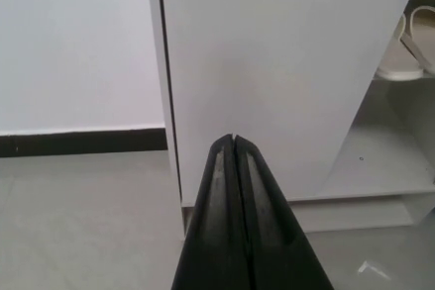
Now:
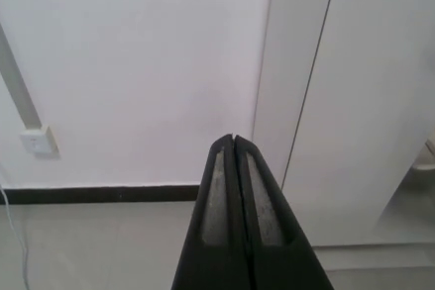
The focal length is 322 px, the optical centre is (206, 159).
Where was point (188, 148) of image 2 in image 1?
[83, 75]
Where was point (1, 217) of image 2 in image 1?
out of view
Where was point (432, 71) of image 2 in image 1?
out of view
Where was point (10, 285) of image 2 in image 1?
out of view
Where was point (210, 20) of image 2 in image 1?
out of view
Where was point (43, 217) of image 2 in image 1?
out of view
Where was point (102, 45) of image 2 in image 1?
out of view
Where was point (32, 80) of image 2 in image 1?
out of view
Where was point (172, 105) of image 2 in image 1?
[37, 2]
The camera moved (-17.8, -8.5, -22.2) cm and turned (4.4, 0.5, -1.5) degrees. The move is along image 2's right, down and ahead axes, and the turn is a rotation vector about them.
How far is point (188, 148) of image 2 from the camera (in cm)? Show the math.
In image 1: (83, 75)
Lens distortion: small
With the camera's turn undone = (83, 75) rotated by (-4.4, -0.5, 1.5) degrees = (84, 98)
Parallax in x = 84 - 188 = -104 px
Pixels from centre = 84 - 206 = -122 px
Depth = (focal length * move right - pixels from centre * move ahead) / parallax = (322 * (-17.8) - (-122) * (-22.2)) / (-104) = (-5731.6 - 2708.4) / (-104) = -8440 / (-104) = 81.2 cm
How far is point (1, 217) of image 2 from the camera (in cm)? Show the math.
In image 1: out of view, so can't triangulate
Estimated depth: about 86.2 cm
